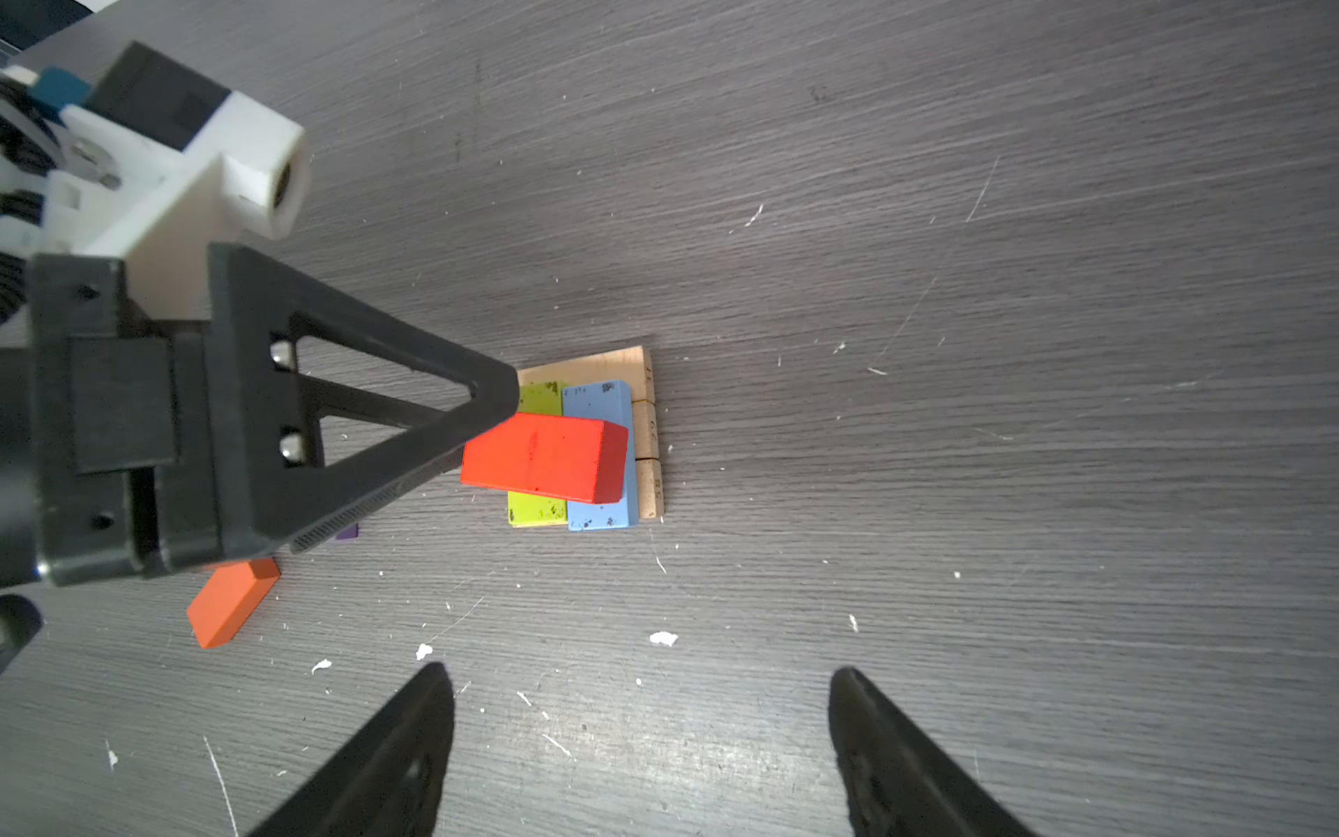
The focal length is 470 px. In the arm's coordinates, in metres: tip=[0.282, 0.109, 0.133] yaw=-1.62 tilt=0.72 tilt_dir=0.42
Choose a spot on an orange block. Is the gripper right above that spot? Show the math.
Orange block: pixel (232, 602)
Going straight down, the gripper lands at: (742, 587)
Gap right in the image ≈ -0.314 m
Gap up in the image ≈ -0.022 m
Image right, in the arm's axes = (cos(yaw), sin(yaw)) = (cos(-1.62), sin(-1.62)) = (-0.049, -0.999)
Image up, in the arm's axes = (-sin(yaw), cos(yaw)) = (0.999, -0.049)
Move = gap right · image right + gap up · image up = -0.314 · (-0.049, -0.999) + (-0.022) · (0.999, -0.049) = (-0.007, 0.315) m
Goal = tip + move = (0.282, 0.109) + (-0.007, 0.315) = (0.275, 0.424) m
Length of the move = √((-0.007)² + 0.315²) = 0.315 m
Lined up (within 0.02 m)? 0.315 ≥ 0.02, so no
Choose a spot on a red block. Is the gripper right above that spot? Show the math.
Red block: pixel (542, 457)
Going straight down, the gripper lands at: (742, 587)
Gap right in the image ≈ -0.064 m
Gap up in the image ≈ 0.050 m
Image right, in the arm's axes = (cos(yaw), sin(yaw)) = (cos(-1.62), sin(-1.62)) = (-0.049, -0.999)
Image up, in the arm's axes = (-sin(yaw), cos(yaw)) = (0.999, -0.049)
Move = gap right · image right + gap up · image up = -0.064 · (-0.049, -0.999) + 0.050 · (0.999, -0.049) = (0.053, 0.061) m
Goal = tip + move = (0.282, 0.109) + (0.053, 0.061) = (0.335, 0.170) m
Length of the move = √(0.053² + 0.061²) = 0.081 m
Lined up (within 0.02 m)? 0.081 ≥ 0.02, so no
